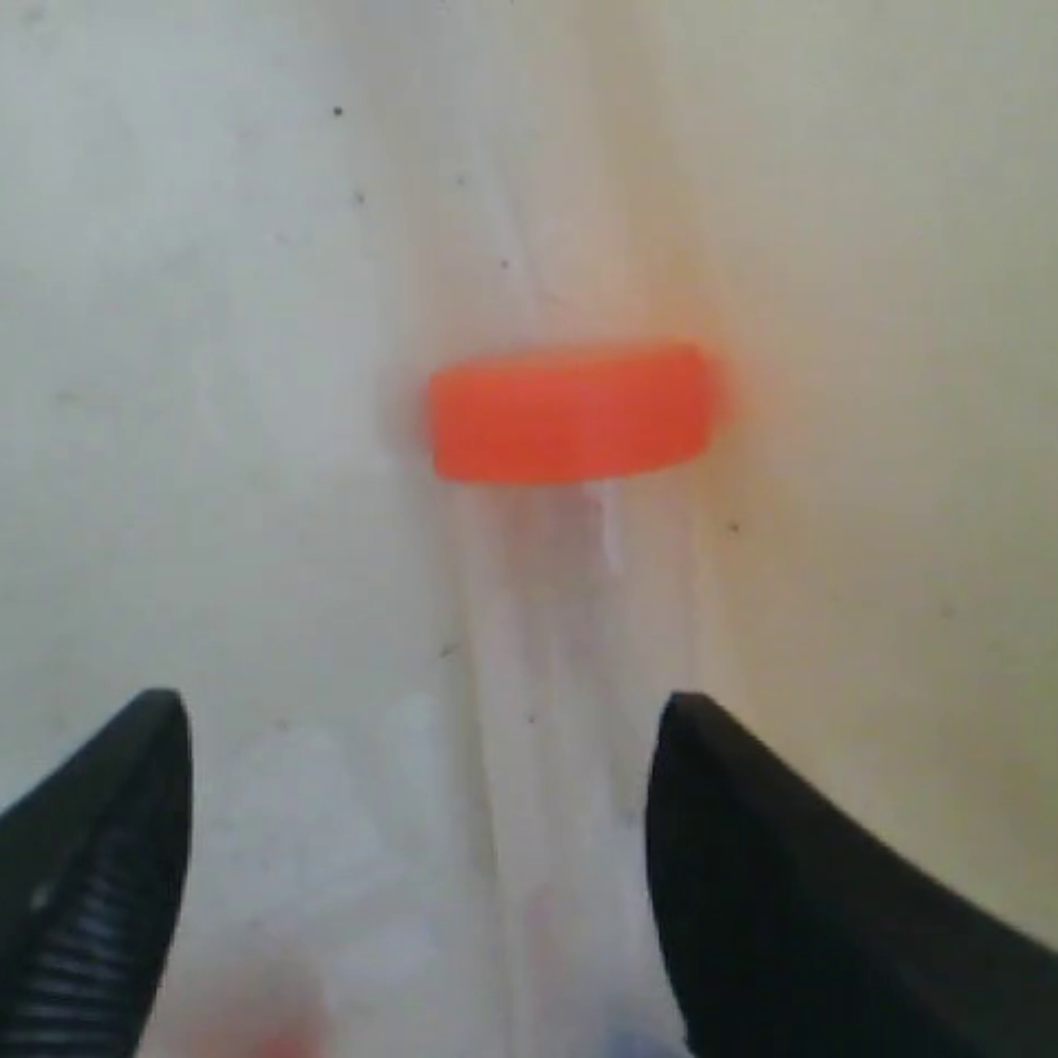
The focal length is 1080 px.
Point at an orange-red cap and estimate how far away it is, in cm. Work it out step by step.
Location: (523, 439)
Edges: (431, 424), (715, 403)
Size in pixels = √((715 − 431)² + (424 − 403)²) = 285 px
Actual size ≈ 3.9 cm
Distance from the camera = focal length × actual size / size in pixels = 1080 × 3.9 / 285 = 14.8 cm
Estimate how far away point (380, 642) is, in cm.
15.0
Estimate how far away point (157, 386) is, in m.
0.14
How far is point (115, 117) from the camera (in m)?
0.13
